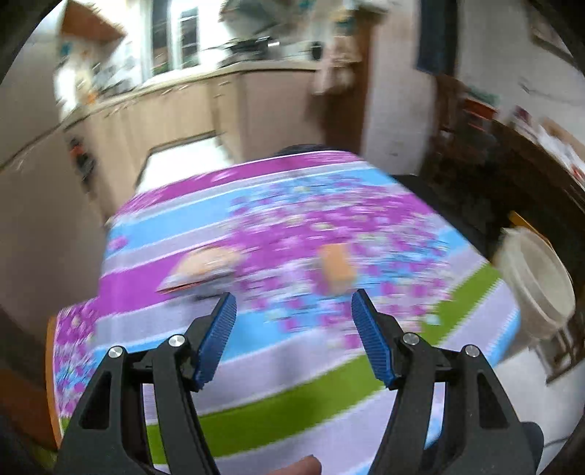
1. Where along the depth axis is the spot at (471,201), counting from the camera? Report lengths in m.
1.359 m
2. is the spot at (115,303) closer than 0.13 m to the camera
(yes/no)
No
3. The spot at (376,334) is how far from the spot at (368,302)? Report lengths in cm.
2.3 cm
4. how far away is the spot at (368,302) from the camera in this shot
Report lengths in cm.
10.2 cm
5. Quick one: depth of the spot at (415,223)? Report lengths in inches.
13.4 in
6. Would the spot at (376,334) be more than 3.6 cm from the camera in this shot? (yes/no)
Yes
